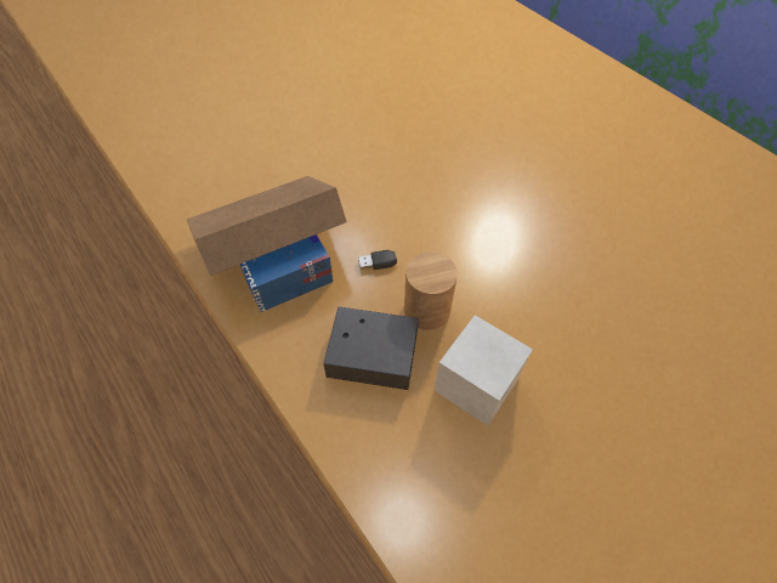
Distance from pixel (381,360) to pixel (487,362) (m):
0.081 m
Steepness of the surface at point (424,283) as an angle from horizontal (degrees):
0°
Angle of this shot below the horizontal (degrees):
56°
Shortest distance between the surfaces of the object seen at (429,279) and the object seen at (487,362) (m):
0.027 m
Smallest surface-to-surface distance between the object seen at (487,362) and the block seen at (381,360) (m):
0.020 m
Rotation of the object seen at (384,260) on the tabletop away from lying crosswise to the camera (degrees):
11°
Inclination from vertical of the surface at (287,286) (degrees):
0°
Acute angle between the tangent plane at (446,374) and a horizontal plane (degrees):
89°
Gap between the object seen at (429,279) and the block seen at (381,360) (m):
0.005 m
